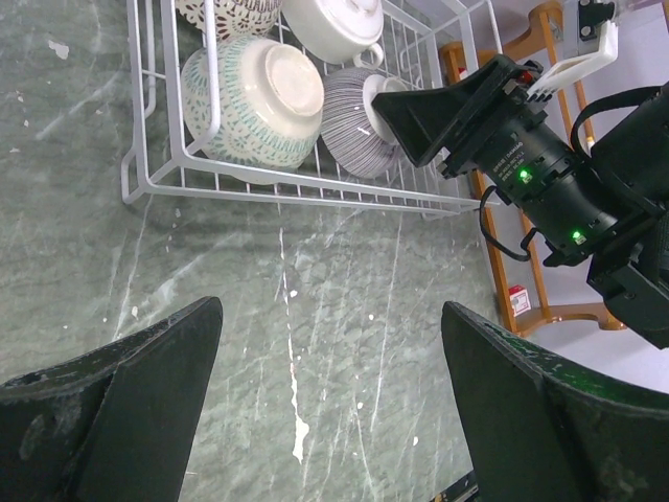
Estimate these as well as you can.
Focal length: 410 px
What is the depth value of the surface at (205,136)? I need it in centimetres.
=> ~20.3 centimetres.
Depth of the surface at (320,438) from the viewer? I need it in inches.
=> ~15.2 inches.
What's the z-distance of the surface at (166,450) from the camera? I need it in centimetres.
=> ~10.6 centimetres.
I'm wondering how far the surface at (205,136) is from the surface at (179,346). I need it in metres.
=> ~0.124 metres.
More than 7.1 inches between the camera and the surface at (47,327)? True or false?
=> True.
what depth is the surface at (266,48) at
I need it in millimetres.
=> ~282 millimetres.
